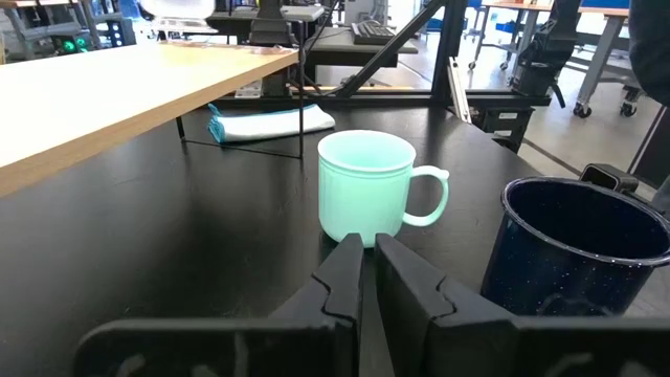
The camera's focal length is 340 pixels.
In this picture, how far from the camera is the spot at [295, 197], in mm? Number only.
392
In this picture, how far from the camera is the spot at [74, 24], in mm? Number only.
4346
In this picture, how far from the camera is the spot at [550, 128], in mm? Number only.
2903
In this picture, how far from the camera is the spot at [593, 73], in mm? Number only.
3303
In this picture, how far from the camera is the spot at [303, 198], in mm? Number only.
390
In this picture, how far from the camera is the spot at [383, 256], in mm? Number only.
89
